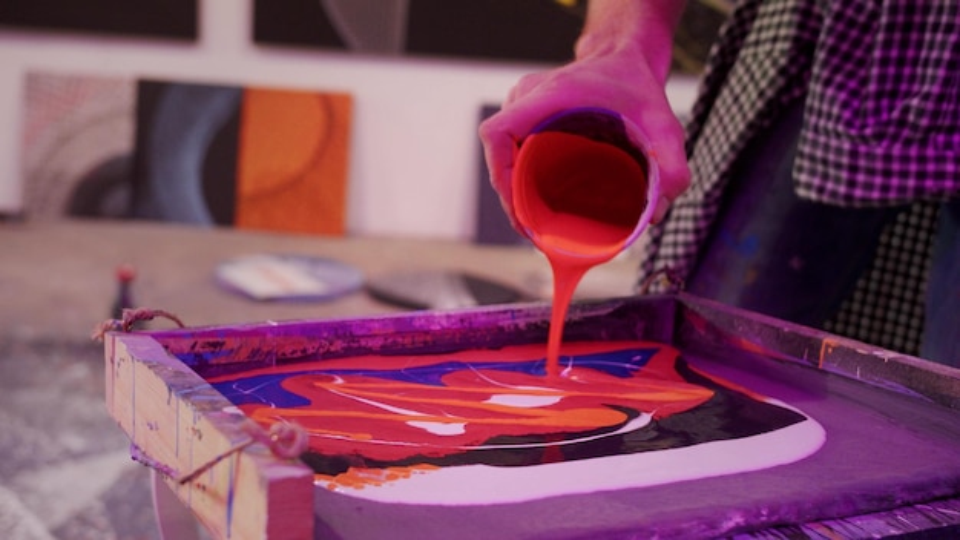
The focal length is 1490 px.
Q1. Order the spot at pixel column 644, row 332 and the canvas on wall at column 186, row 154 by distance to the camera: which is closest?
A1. The spot at pixel column 644, row 332

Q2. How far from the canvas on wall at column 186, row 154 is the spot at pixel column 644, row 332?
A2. Approx. 1.78 metres

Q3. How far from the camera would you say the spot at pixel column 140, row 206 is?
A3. Approx. 3.07 metres

